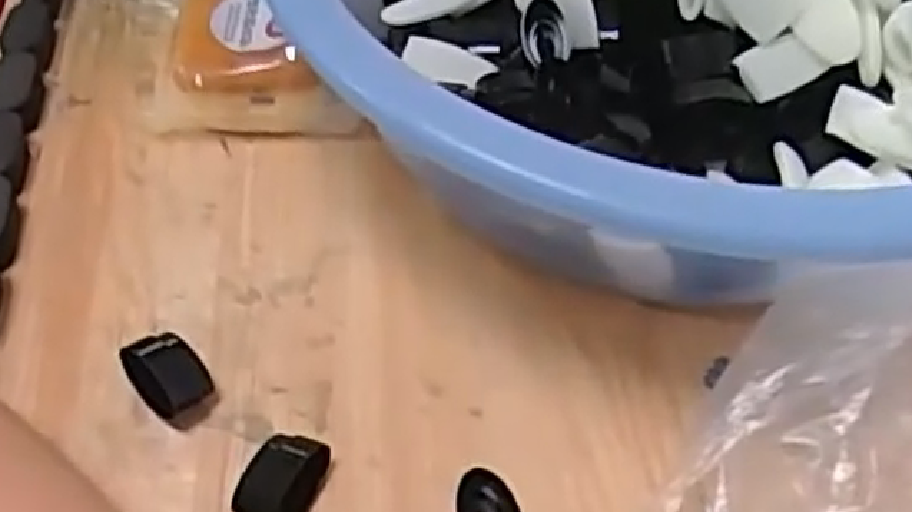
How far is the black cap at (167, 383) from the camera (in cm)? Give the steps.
Edge pixels: (145, 336), (189, 413)
True size ≈ 3.1 cm
Size in pixels = √((189 - 145)² + (413 - 336)²) = 89 px
Focal length ≈ 1080 px
Depth = focal length · true size / size in pixels = 1080 · 3.1 / 89 = 37.6 cm
